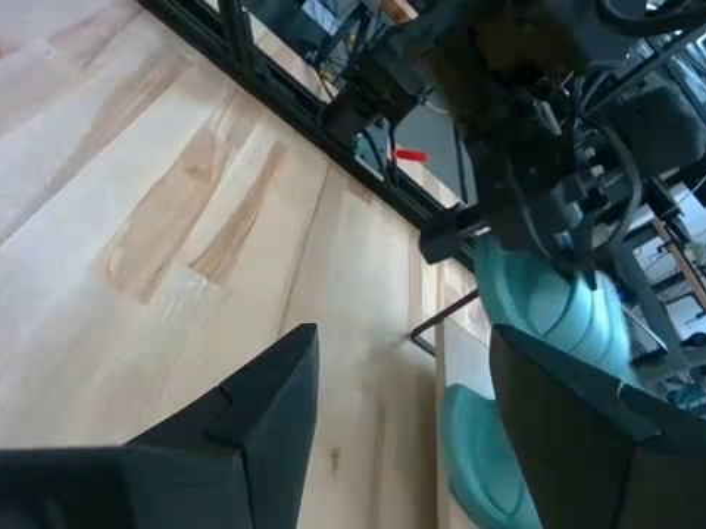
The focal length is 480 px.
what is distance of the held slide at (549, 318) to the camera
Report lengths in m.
0.321 m
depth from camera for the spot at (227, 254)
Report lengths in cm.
39.9 cm
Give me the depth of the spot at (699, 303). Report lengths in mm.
2928 mm
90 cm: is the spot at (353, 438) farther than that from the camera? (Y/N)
N
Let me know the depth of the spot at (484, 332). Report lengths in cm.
62.4 cm
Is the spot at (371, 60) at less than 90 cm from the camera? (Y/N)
Y
